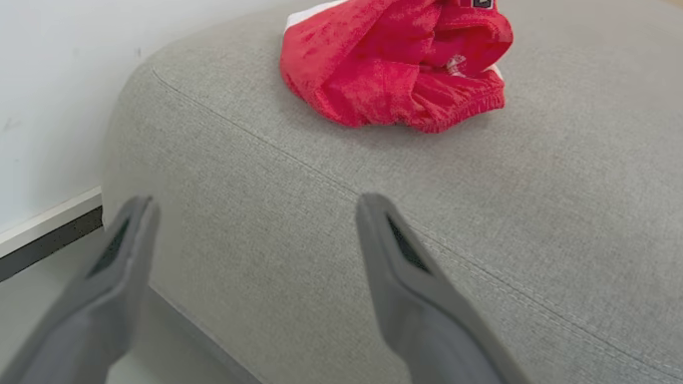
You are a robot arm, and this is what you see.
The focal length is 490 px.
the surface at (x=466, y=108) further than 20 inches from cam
no
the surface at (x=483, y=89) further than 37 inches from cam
no
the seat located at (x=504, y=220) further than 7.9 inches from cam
yes
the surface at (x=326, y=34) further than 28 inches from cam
no
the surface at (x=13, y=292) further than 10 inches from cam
yes
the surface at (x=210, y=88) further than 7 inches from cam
yes
